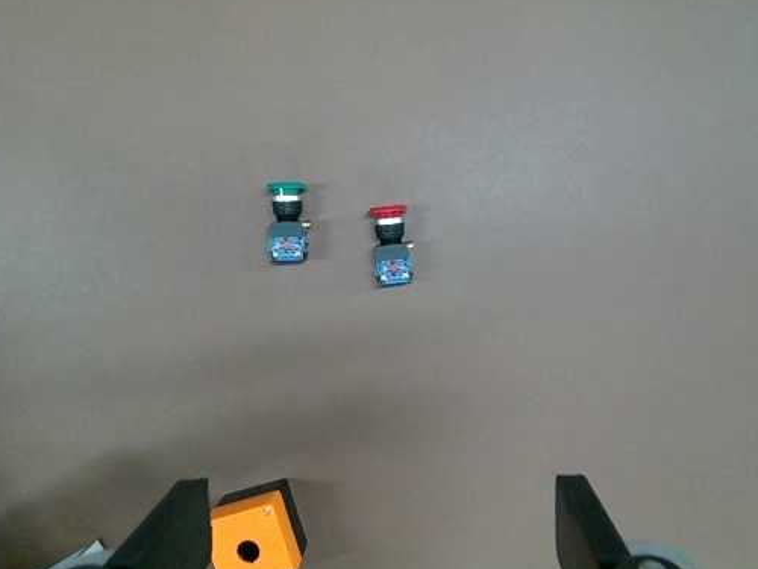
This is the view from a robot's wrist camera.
- Given the gripper's current pointing direction, how far ahead of the fingertips is the red button @ x=390, y=246? Answer in a sentence.
- Moving straight along its axis, the tool tip reaches the level of the red button @ x=390, y=246 after 41.6 cm.
- Are you pointing at the red button @ x=390, y=246 closely enough that the miss is under 2.4 cm? (yes/no)
- no
